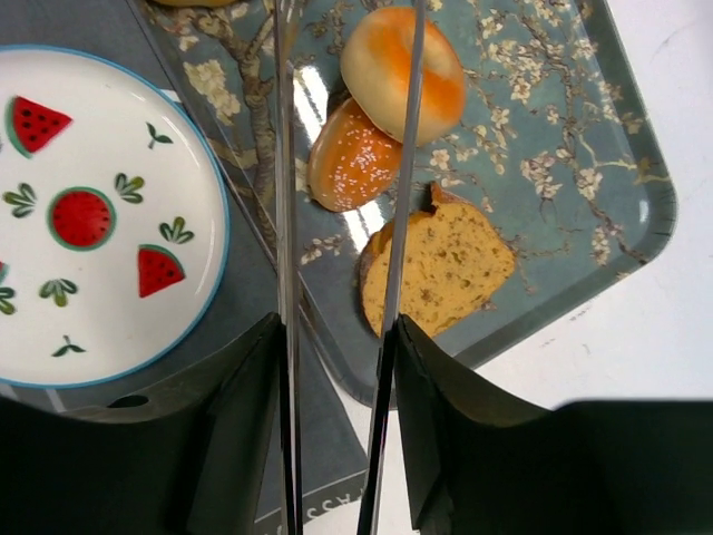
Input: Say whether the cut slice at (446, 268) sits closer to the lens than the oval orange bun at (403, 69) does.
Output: no
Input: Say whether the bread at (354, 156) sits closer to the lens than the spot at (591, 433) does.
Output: no
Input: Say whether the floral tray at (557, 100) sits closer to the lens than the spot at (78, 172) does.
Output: no
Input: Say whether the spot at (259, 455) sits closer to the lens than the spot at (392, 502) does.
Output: yes
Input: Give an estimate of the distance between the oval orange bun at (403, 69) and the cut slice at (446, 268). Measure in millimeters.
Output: 132
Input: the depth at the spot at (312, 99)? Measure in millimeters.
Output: 300
